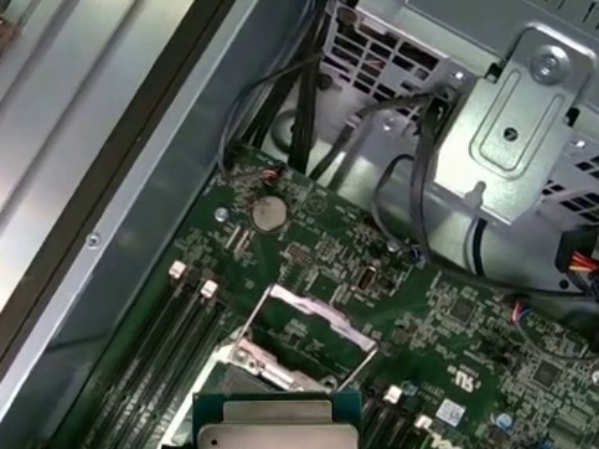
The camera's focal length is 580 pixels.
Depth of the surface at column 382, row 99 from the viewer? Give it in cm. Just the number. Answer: 35.3
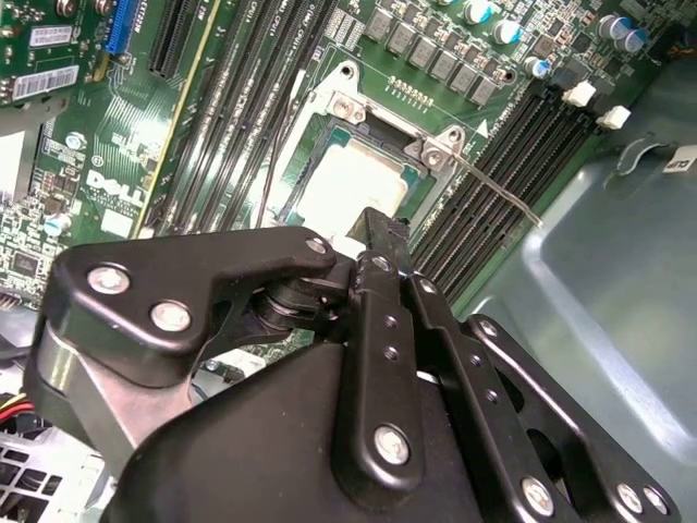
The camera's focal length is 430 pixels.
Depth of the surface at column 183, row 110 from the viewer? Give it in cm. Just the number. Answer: 15.8
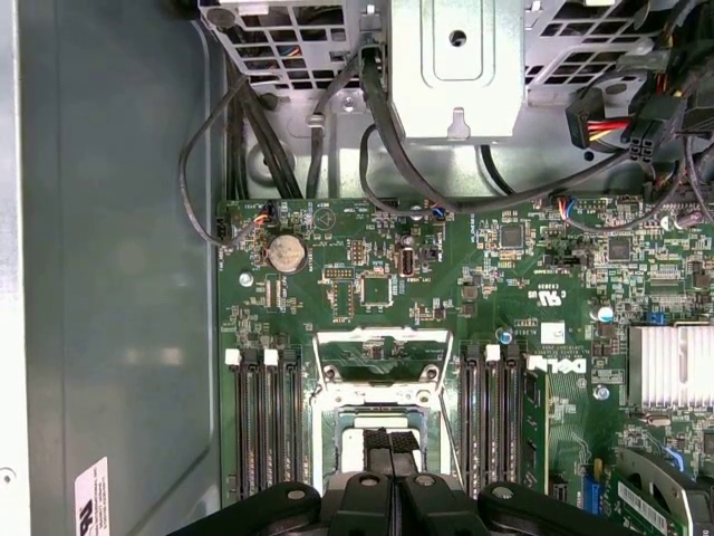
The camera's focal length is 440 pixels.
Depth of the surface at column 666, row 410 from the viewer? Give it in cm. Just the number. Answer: 23.7
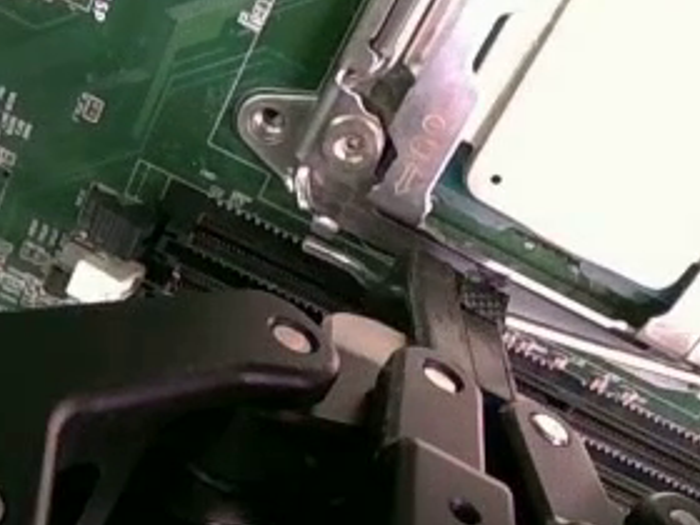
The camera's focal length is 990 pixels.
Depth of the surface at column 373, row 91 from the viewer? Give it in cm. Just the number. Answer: 14.6
